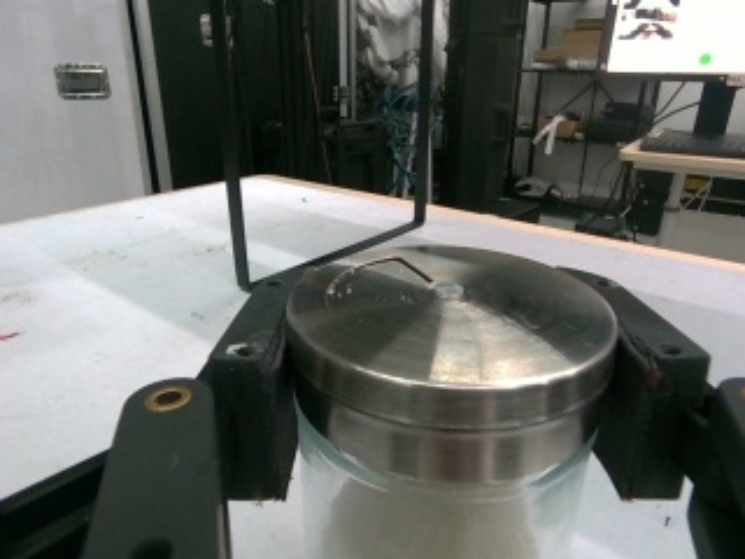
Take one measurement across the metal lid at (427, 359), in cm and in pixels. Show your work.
Actual size ~ 4.8 cm
Edges: (298, 376), (615, 336)
Size in pixels = sqrt((615 - 298)**2 + (376 - 336)**2) = 320 px
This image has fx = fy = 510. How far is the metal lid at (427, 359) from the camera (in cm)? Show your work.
Depth = focal length * actual size / size in pixels = 510 * 4.8 / 320 = 7.7 cm
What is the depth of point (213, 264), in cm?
36.8
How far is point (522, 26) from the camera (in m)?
2.306
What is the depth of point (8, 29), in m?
1.468
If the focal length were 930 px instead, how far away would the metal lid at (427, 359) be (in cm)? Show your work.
Depth = focal length * actual size / size in pixels = 930 * 4.8 / 320 = 13.9 cm
